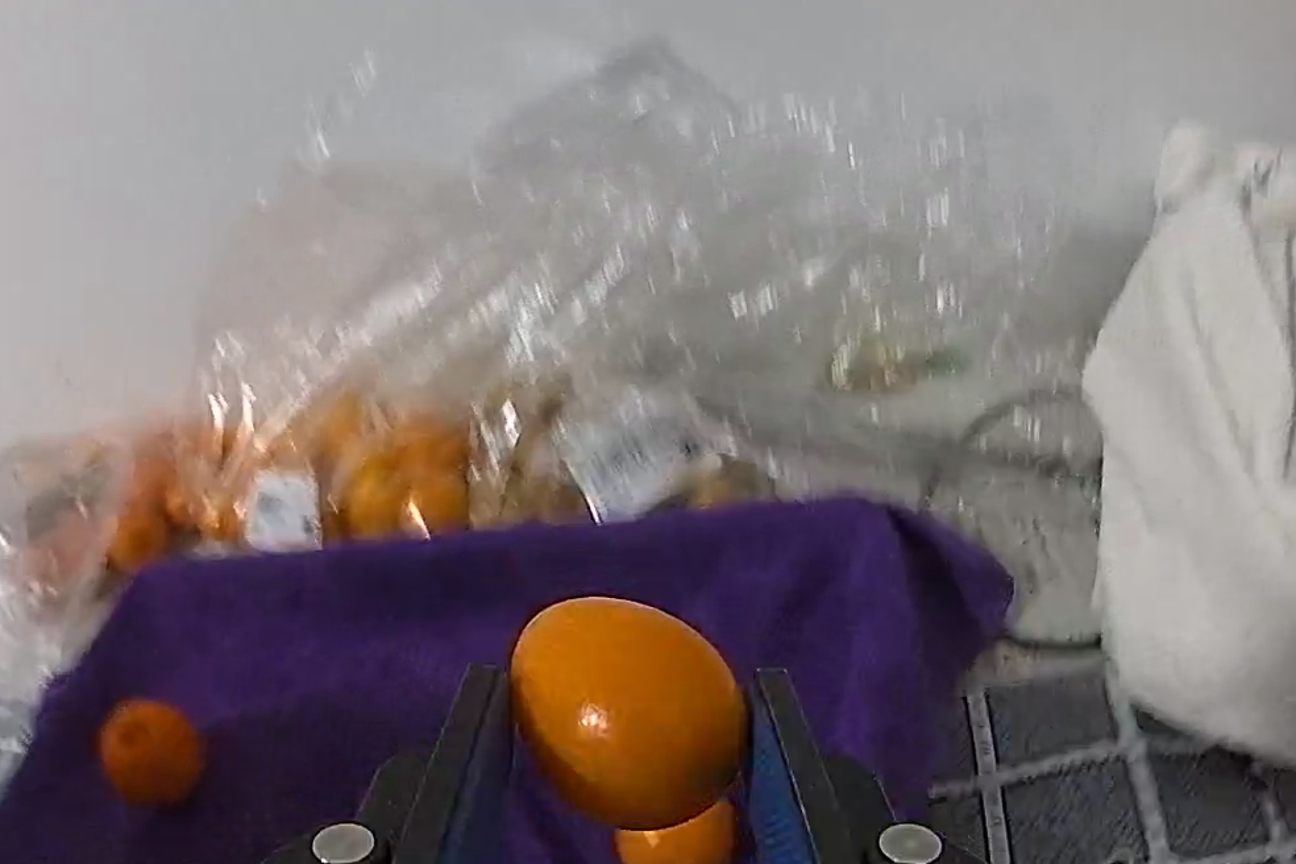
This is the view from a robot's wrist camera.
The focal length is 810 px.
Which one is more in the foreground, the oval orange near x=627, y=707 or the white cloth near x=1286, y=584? The oval orange
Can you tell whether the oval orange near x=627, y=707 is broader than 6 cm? No
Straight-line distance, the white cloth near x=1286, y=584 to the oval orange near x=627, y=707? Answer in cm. 16.5 cm
